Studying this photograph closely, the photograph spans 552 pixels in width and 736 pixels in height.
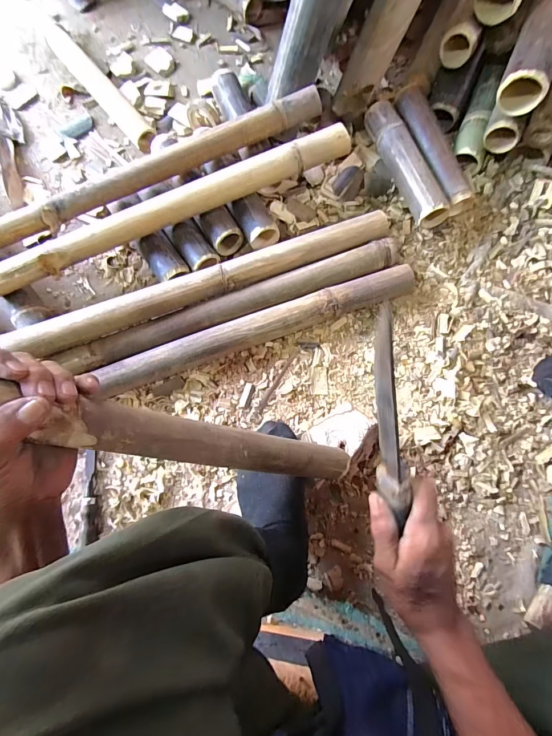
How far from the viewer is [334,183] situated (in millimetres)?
679

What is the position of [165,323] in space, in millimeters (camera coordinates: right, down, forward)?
(-182, -74, 585)

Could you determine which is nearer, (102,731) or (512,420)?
(102,731)

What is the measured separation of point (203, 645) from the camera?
0.634 feet

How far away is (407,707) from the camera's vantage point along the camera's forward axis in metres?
0.339

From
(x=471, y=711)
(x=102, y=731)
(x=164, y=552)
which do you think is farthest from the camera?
(x=471, y=711)

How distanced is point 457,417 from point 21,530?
587mm

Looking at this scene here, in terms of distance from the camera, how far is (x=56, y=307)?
673 millimetres

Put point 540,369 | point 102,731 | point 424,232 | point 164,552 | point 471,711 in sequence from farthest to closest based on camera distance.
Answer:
point 424,232 → point 540,369 → point 471,711 → point 164,552 → point 102,731

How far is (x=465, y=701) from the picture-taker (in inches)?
11.86

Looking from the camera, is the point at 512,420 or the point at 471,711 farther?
the point at 512,420

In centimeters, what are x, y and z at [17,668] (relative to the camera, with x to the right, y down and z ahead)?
(-9.2, 10.7, 12.6)

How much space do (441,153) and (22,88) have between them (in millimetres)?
880

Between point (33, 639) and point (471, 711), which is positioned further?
point (471, 711)

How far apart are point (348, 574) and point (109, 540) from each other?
470 mm

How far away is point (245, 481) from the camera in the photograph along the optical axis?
0.528m

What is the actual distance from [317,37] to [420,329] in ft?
1.653

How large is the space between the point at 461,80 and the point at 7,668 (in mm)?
963

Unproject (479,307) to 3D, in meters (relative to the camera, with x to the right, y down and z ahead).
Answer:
(0.362, -0.108, 0.632)

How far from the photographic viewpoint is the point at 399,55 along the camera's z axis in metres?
0.773

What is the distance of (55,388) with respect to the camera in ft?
0.921

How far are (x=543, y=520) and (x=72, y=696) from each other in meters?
0.676

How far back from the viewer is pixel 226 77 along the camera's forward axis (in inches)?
26.92
